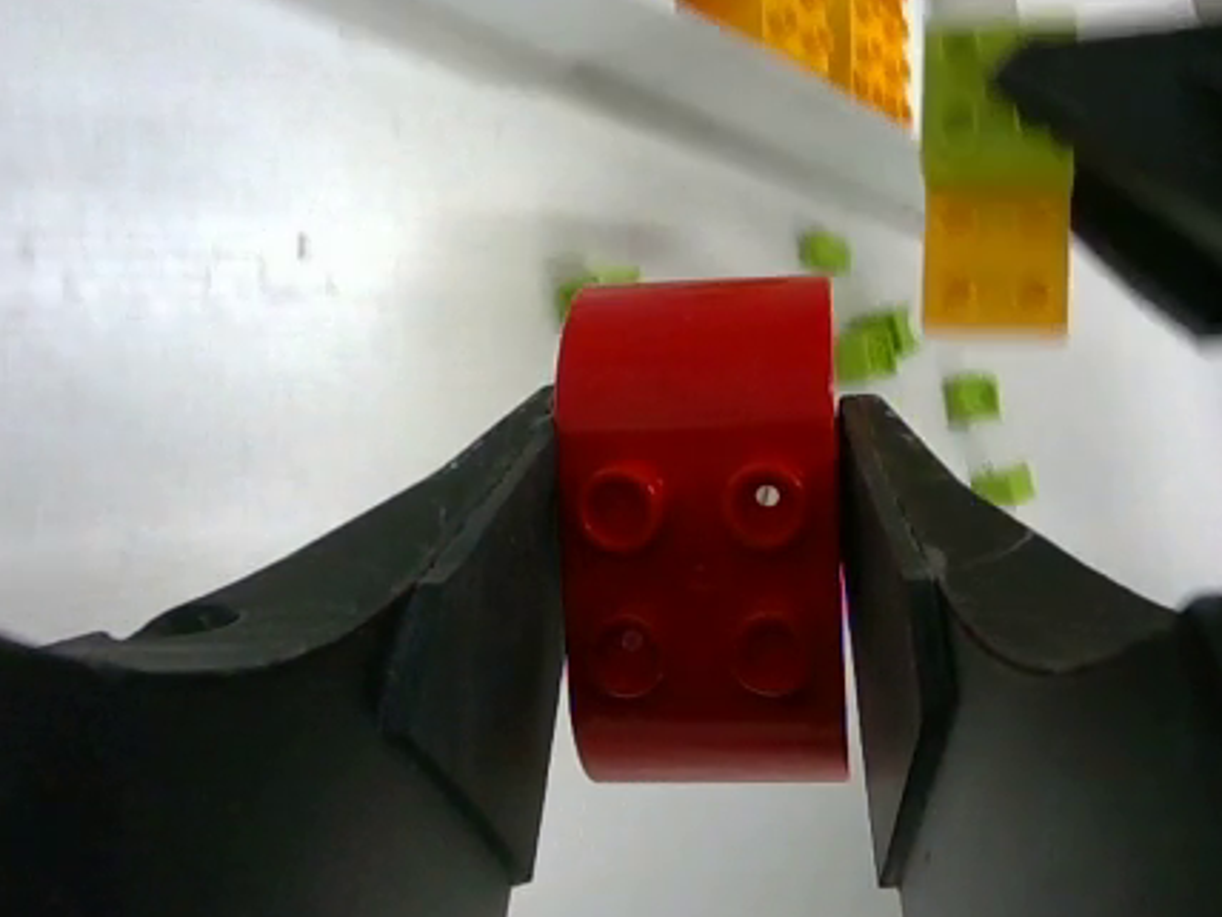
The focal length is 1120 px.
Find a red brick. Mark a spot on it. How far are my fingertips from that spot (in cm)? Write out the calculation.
Where the fingertips would meet: at (727, 415), depth ≈ 14.9 cm
Red brick: at (703, 578), depth ≈ 12.7 cm
Ahead = object depth - fingertip depth = 12.7 - 14.9 = -2.2 cm
Right of the fingertips ≈ -0.2 cm
Down from the fingertips ≈ 1.6 cm
Total distance = √(ahead² + right² + down²) = √((-2.2)² + (-0.2)² + 1.6²) = 2.7 cm
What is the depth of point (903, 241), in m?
0.40
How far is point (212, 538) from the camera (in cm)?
20.0
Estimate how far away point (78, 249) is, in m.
0.19
